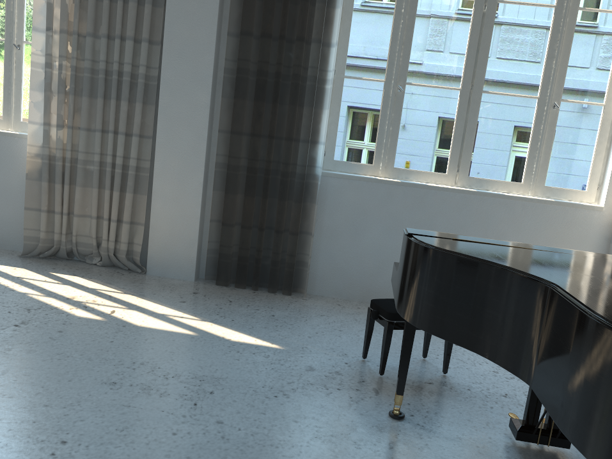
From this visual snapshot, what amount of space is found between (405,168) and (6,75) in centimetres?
313

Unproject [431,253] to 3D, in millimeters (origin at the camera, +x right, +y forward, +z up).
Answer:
(431, 1945, -82)

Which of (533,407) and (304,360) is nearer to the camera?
(533,407)

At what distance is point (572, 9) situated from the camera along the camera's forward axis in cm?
387

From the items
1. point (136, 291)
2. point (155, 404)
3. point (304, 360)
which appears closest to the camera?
point (155, 404)

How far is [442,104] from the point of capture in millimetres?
4050

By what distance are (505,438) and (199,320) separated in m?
1.80

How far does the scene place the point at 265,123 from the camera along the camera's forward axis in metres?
4.07

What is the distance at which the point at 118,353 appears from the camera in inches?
108

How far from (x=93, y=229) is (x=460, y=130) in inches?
110

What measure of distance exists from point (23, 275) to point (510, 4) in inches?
149

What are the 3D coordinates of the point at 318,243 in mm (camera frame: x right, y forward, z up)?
(94, 4182, -106)

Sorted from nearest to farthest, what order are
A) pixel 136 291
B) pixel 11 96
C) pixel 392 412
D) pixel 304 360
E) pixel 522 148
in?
pixel 392 412 < pixel 304 360 < pixel 136 291 < pixel 522 148 < pixel 11 96

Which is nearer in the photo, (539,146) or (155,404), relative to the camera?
(155,404)

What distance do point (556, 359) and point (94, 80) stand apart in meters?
3.76

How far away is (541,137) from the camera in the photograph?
13.1 ft

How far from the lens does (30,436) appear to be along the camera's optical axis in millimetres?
1953

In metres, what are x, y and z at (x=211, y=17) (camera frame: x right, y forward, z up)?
(-0.65, 3.92, 1.46)

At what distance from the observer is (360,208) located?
4.11m

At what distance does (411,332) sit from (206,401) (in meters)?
0.90

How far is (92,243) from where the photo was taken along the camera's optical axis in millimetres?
4288

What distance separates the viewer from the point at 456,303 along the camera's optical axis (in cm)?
186

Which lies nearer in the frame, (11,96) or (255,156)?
(255,156)
